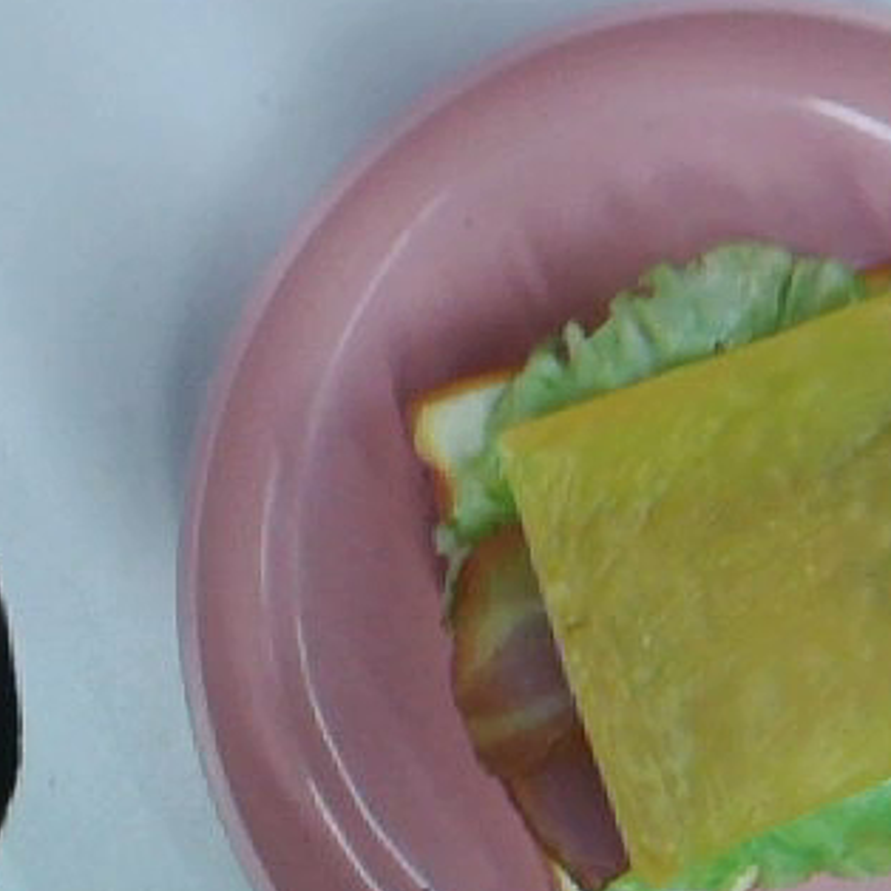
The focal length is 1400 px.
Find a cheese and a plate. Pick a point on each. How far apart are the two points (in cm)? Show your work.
Cheese: at (776, 534), depth ≈ 25.2 cm
Plate: at (642, 137), depth ≈ 27.9 cm
Difference in the image plane ≈ 7.8 cm
Depth difference = 27.9 - 25.2 = 2.7 cm
Straight-line distance = sqrt(difference in the image plane^2 + depth difference^2) = sqrt(7.8^2 + 2.7^2) = 8.3 cm
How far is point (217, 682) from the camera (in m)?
0.245
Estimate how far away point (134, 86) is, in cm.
27.3
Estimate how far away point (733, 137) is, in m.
0.282
